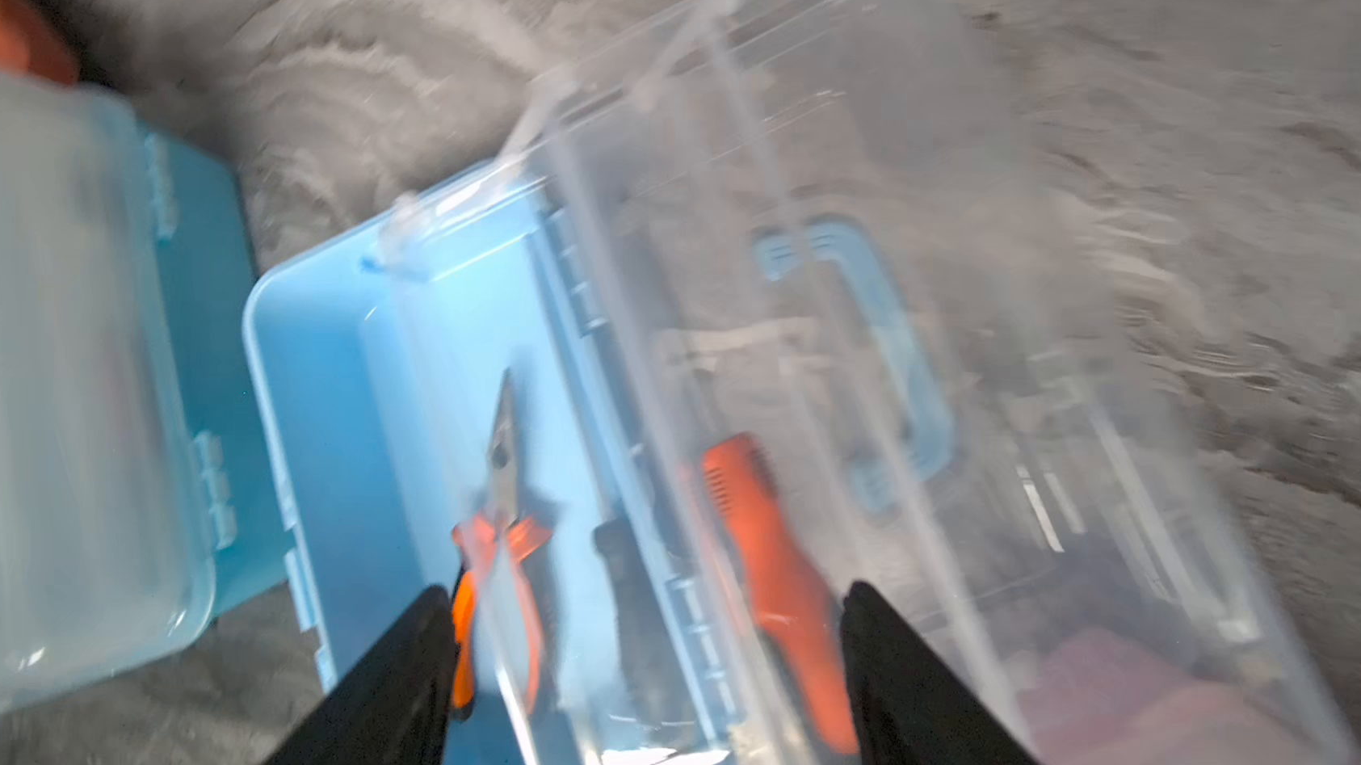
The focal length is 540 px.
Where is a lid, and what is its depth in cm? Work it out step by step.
Position in the image: (57, 573)
Opposite edges: (57, 89), (57, 691)
Size in pixels = 691 − 89 = 602 px
True size ≈ 26.1 cm
Depth = focal length × true size ÷ size in pixels = 540 × 26.1 ÷ 602 = 23.4 cm
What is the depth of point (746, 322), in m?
0.283
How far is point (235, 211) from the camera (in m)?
0.344
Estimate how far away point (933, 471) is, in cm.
25.9
